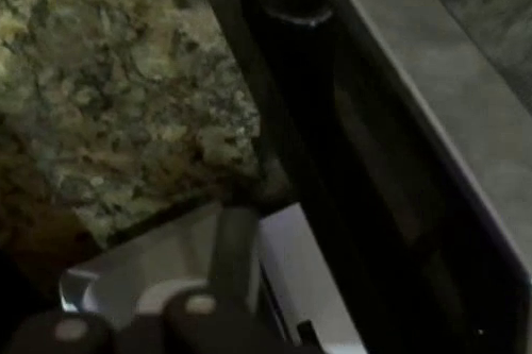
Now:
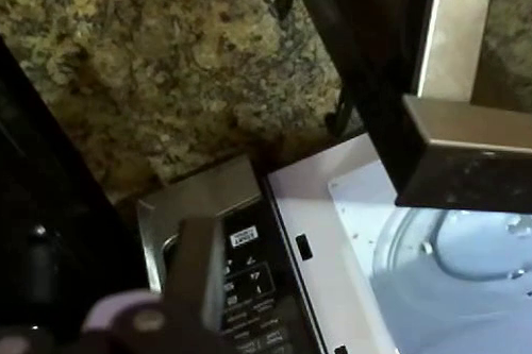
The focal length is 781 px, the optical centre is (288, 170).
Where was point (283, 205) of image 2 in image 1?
[281, 278]
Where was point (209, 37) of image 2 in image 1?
[156, 33]
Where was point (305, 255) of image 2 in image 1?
out of view
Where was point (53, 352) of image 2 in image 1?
on the gripper
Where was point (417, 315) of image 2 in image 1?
out of view
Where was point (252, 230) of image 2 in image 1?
hidden
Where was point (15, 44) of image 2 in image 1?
out of view
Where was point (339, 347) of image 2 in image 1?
out of view
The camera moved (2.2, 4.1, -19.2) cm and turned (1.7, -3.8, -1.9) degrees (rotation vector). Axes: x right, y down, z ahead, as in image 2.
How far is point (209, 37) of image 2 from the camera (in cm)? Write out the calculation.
Match in image 1: (156, 33)
Lens distortion: small
With the camera's turn undone = (156, 33) rotated by (-1.7, 3.8, 1.9) degrees = (213, 54)
Disparity in y = 54 - 37 = 17 px
Pixels from centre = 54 - 170 = -116 px
Depth = (focal length × move down - pixels from centre × move ahead) / disparity = (781 × 4.1 - (-116) × (-19.2)) / 17 = (3202.1 - 2227.2) / 17 = 974.9 / 17 = 57.3 cm
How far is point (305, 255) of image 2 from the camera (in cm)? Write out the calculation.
Match in image 1: out of view, so can't triangulate
Depth by eye ≈ 54.1 cm
